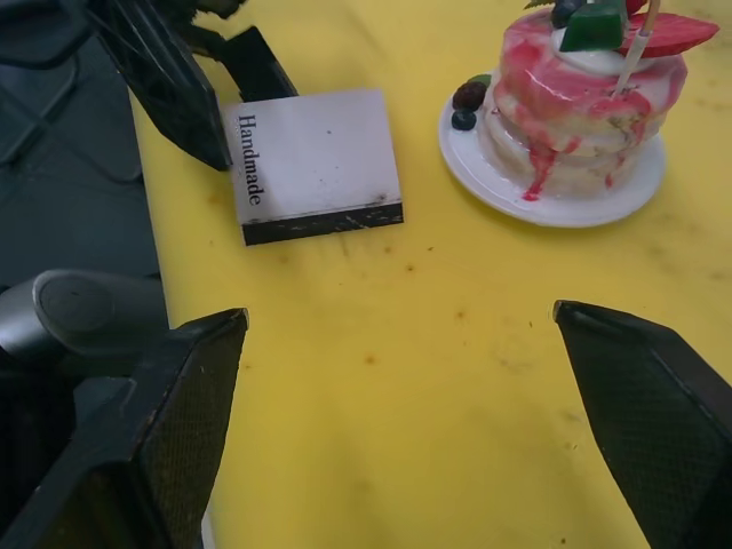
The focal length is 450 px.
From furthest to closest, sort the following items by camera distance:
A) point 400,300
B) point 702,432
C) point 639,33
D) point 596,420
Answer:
1. point 400,300
2. point 639,33
3. point 596,420
4. point 702,432

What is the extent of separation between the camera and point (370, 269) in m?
0.226

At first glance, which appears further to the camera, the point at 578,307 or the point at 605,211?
the point at 605,211

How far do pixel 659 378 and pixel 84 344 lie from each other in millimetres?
377

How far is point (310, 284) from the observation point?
8.78 inches

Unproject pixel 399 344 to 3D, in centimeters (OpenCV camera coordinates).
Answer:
(1.4, 3.3, 20.7)

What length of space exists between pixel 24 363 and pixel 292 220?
9.00 inches

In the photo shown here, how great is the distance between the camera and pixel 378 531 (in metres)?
0.173

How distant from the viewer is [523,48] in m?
0.203

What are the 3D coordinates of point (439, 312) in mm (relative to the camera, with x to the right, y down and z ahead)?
(34, 18, 215)

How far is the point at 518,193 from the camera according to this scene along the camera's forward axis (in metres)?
0.230

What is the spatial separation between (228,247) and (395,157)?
0.107m

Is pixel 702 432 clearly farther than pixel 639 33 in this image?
No

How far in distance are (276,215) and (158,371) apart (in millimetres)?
168

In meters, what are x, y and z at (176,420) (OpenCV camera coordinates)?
(-0.029, 0.022, 0.066)

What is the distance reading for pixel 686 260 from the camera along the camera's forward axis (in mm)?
225

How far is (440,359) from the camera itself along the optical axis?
20.4cm

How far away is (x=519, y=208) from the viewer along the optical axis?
0.227 m

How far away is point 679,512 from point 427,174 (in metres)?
0.211

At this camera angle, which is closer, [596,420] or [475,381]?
[596,420]

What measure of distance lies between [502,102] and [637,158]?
7.1 cm

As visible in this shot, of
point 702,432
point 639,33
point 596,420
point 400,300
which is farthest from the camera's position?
point 400,300

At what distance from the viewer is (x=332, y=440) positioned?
188mm
